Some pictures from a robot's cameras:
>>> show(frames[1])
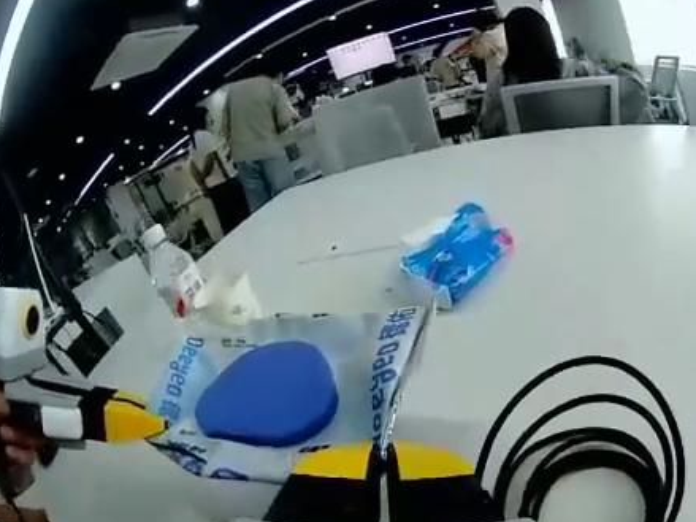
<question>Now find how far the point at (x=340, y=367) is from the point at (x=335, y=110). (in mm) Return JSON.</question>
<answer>{"answer_mm": 1247}</answer>
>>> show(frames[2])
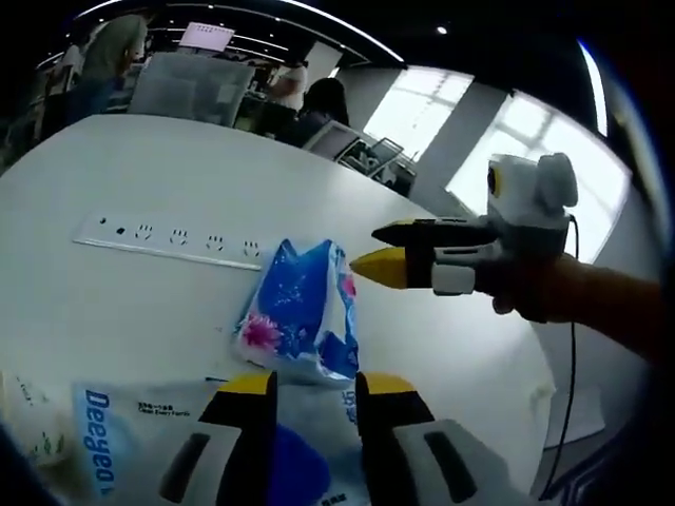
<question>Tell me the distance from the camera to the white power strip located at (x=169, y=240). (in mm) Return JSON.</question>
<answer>{"answer_mm": 197}</answer>
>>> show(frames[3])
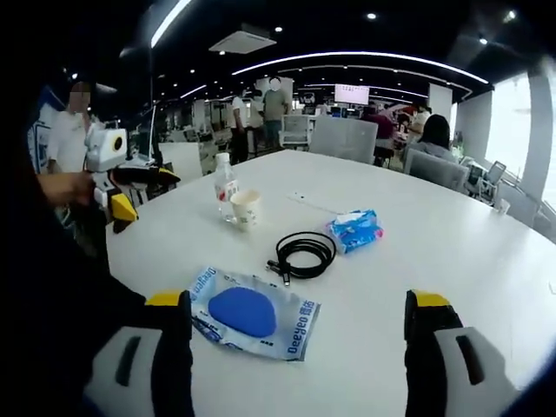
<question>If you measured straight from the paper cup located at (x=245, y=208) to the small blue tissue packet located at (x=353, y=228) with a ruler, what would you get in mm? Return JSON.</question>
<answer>{"answer_mm": 247}</answer>
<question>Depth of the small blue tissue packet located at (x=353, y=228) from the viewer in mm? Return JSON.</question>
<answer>{"answer_mm": 400}</answer>
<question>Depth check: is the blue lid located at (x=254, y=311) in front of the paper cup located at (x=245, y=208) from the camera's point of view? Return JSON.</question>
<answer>{"answer": true}</answer>
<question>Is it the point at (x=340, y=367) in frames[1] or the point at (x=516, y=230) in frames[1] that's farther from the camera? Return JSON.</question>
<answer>{"answer": "point at (x=516, y=230) in frames[1]"}</answer>
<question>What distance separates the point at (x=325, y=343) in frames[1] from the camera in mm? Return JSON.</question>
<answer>{"answer_mm": 207}</answer>
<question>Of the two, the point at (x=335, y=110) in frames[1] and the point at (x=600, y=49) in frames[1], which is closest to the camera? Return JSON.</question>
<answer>{"answer": "point at (x=335, y=110) in frames[1]"}</answer>
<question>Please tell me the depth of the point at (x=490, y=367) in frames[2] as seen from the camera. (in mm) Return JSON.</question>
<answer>{"answer_mm": 298}</answer>
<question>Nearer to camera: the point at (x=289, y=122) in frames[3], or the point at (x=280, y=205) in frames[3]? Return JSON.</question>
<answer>{"answer": "point at (x=280, y=205) in frames[3]"}</answer>
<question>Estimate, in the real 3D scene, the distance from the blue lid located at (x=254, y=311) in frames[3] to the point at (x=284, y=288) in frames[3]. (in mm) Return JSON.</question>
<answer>{"answer_mm": 73}</answer>
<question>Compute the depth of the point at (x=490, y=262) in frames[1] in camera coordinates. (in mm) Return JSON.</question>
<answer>{"answer_mm": 343}</answer>
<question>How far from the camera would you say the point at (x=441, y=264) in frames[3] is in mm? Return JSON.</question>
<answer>{"answer_mm": 328}</answer>
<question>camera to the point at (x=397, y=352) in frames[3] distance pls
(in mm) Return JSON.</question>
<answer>{"answer_mm": 183}</answer>
